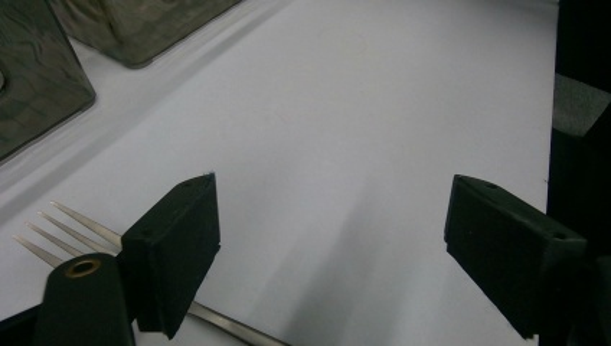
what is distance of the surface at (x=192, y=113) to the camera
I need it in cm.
19.1 centimetres

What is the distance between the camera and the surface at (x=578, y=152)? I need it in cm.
30.5 centimetres

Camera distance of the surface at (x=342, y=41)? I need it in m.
0.255 metres

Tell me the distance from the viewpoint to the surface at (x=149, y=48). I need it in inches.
8.0 inches

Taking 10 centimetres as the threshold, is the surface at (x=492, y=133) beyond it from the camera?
yes

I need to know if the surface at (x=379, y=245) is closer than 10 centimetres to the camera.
no

